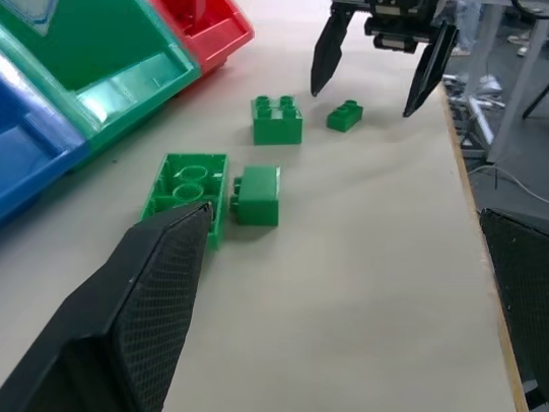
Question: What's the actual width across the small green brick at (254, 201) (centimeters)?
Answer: 2.3

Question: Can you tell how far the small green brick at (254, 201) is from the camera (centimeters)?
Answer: 18.6

